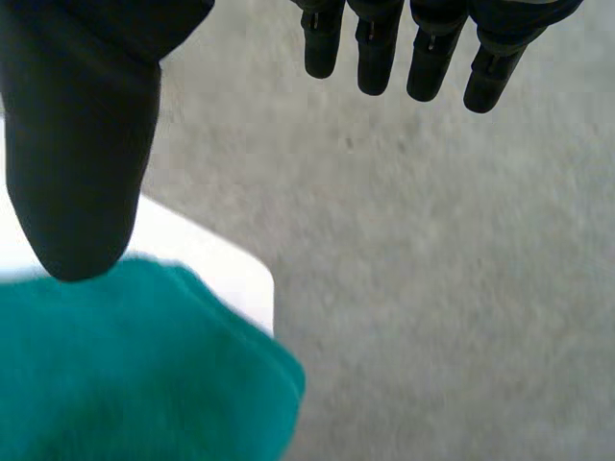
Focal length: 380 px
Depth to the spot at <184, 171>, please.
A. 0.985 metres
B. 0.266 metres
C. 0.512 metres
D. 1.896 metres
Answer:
C
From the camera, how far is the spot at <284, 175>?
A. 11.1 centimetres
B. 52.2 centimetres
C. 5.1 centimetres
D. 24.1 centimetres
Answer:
B
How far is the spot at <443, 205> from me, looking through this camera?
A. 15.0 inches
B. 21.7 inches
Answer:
B
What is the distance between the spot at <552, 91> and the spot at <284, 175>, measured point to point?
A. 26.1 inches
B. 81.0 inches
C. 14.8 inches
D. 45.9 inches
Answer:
C
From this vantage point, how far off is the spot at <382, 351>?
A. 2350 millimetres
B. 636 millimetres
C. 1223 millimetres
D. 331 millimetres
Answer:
B
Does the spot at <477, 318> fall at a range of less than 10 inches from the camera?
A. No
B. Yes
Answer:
A
